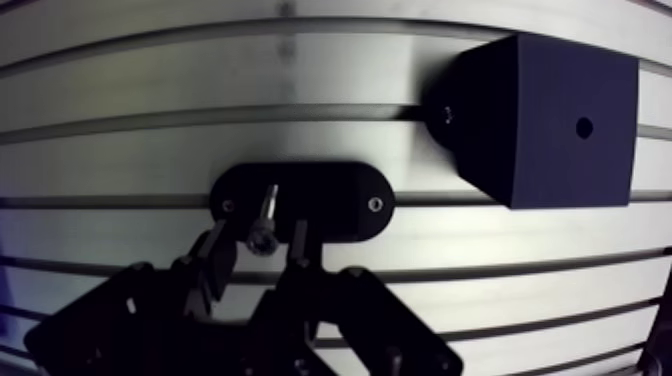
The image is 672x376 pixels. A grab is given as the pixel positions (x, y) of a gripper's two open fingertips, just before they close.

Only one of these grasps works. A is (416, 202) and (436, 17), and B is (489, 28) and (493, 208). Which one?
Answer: B

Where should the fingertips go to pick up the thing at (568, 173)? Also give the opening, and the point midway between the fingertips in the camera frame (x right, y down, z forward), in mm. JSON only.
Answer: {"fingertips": [[491, 207], [509, 30]], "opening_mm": 89, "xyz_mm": [83, -39, 170]}

